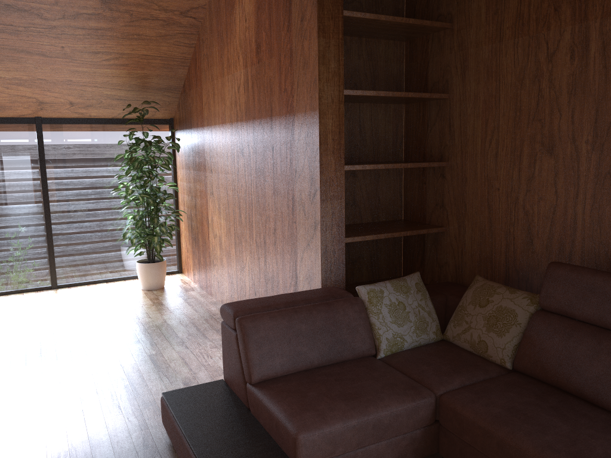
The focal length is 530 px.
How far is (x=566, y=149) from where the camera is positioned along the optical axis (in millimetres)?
2359

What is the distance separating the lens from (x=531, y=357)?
2169 mm

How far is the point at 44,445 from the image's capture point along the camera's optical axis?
229 cm

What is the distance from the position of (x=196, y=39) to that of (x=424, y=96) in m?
2.23

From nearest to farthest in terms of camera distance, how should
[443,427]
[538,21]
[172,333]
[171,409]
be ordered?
1. [443,427]
2. [171,409]
3. [538,21]
4. [172,333]

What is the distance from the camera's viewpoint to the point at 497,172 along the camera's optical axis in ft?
8.92

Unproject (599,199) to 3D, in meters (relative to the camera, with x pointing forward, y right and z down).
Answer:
(2.24, 1.21, -0.14)

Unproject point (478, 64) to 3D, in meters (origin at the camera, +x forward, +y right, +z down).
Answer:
(2.77, 0.86, -0.88)

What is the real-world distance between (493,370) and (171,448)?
4.63 ft

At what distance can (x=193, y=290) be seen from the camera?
4779 mm

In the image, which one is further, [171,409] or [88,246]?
[88,246]

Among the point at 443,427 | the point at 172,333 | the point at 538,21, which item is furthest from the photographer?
the point at 172,333

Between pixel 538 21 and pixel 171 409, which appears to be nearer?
pixel 171 409

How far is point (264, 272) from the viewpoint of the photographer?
11.2ft

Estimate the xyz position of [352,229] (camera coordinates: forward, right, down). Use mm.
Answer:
(3047, 220, -12)

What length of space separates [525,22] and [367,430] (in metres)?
1.97

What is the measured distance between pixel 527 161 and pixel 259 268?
1776 millimetres

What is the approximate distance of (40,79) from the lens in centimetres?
423

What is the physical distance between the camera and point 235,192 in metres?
3.77

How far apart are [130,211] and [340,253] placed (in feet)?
9.26

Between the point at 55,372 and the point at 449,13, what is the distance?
301 cm

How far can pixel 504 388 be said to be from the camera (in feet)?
6.75

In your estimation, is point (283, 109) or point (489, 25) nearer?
point (489, 25)
